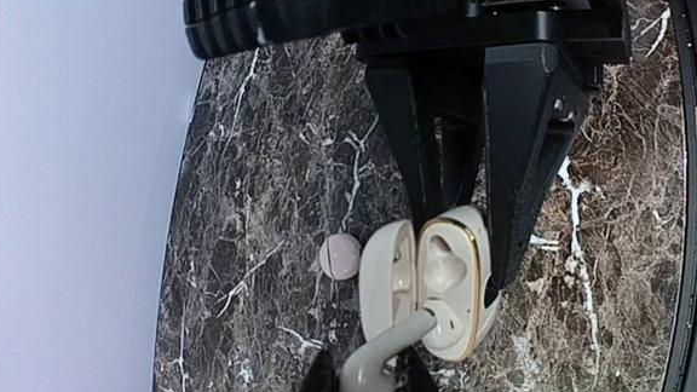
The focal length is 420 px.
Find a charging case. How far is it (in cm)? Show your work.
Pixel: (435, 271)
Edge pixels: (359, 295), (487, 280)
Size in the image = sqrt((487 - 359)^2 + (295 - 280)^2) = 129 px
Actual size: about 4.1 cm
Depth = focal length * actual size / size in the image = 420 * 4.1 / 129 = 13.3 cm
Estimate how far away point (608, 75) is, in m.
0.322
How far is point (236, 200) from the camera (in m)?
0.560
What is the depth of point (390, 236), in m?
0.127
